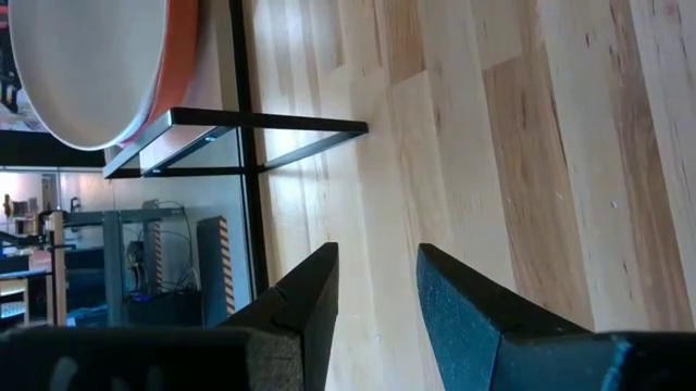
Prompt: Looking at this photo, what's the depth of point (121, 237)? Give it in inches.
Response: 108.7 inches

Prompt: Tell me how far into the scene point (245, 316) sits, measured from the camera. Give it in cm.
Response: 6.3 centimeters

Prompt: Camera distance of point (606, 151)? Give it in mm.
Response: 206 millimeters

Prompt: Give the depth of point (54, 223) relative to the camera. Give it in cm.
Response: 245.8 centimeters

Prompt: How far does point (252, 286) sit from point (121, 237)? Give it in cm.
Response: 285.0 centimeters

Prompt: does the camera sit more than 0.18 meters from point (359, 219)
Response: Yes

